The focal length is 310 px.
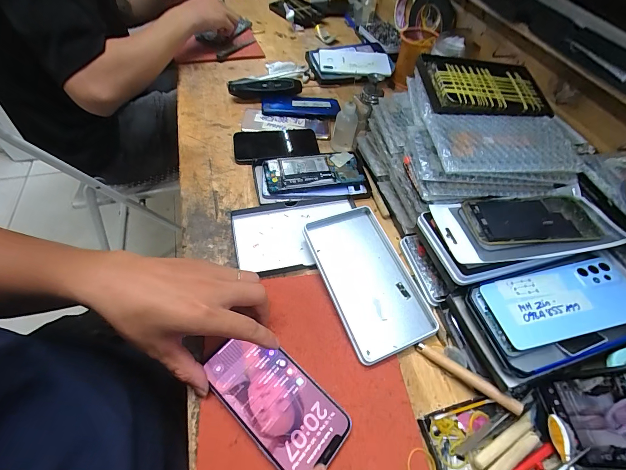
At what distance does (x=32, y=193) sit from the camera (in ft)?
4.078

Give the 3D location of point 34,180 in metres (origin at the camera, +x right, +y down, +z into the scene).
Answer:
(-1.103, -0.218, 1.234)

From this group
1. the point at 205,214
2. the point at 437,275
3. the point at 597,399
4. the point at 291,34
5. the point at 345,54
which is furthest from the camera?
the point at 291,34

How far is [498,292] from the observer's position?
1.073 feet

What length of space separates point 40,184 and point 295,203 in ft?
4.394

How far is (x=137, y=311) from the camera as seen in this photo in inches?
10.24

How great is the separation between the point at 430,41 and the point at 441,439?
66.4cm

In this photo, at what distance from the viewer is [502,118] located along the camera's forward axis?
0.362 metres

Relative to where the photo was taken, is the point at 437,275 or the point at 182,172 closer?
the point at 437,275

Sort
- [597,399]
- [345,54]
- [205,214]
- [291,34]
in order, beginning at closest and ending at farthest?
[597,399] < [205,214] < [345,54] < [291,34]

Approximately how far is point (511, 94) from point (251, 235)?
1.253 ft

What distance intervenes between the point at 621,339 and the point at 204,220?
0.487 meters

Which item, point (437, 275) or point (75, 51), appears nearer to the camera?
point (437, 275)

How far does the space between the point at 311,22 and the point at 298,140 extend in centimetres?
44.2

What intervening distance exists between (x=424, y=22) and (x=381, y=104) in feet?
1.198

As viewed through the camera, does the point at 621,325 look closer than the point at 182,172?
Yes

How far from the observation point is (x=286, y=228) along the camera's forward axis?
1.421 ft

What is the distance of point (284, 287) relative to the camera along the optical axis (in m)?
0.377

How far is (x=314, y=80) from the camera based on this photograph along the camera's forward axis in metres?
0.648

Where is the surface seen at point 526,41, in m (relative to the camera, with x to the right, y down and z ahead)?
(0.308, -0.279, 0.420)

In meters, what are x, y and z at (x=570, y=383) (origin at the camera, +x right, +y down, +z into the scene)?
(0.247, 0.142, 0.293)

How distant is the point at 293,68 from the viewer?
2.137 feet

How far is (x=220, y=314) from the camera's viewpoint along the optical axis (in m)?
0.273
